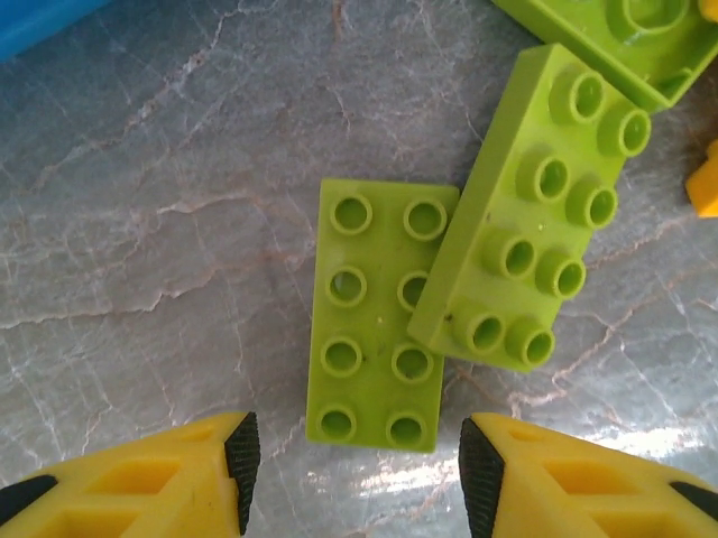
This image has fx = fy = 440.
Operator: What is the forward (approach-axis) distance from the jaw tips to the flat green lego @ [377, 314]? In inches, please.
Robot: 0.7in or so.
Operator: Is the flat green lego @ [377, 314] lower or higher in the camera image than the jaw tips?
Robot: In the camera image, the flat green lego @ [377, 314] appears higher than the jaw tips.
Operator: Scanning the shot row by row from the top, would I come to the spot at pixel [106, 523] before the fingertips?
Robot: No.
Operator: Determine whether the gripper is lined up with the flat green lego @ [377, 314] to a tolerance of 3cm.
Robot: yes
